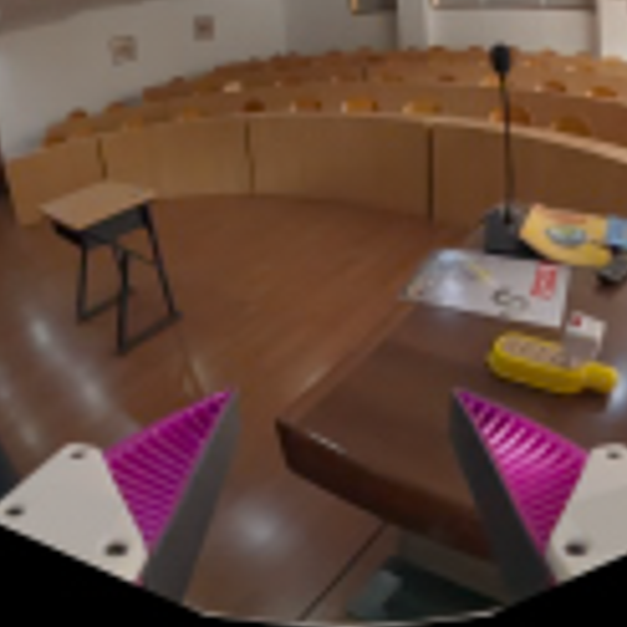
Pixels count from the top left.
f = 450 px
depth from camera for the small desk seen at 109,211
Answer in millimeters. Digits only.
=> 1978
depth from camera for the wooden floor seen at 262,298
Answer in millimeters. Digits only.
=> 2601
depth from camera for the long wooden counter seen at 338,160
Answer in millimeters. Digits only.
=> 3493
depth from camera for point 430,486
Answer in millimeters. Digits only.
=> 449
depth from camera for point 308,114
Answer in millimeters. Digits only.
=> 3424
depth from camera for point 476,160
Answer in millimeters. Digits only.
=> 2770
